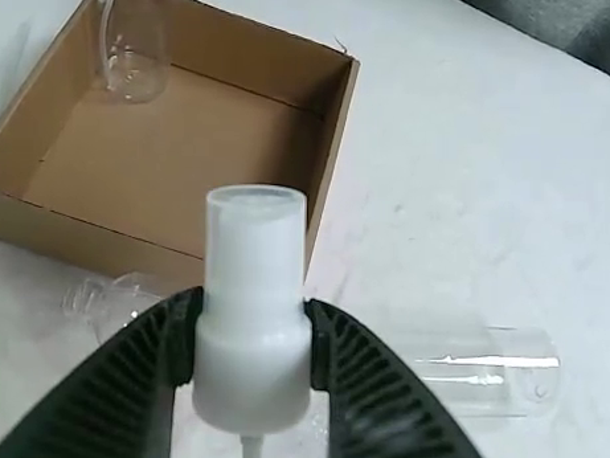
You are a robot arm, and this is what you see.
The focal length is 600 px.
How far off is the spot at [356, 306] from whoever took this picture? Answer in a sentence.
The spot at [356, 306] lies at roughly 32 centimetres from the camera.
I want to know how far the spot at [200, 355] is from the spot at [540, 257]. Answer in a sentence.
As the crow flies, the spot at [200, 355] to the spot at [540, 257] is 29 centimetres.
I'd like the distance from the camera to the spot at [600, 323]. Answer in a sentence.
The distance between the lens and the spot at [600, 323] is 35 centimetres.
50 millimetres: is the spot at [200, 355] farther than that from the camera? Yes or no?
Yes.
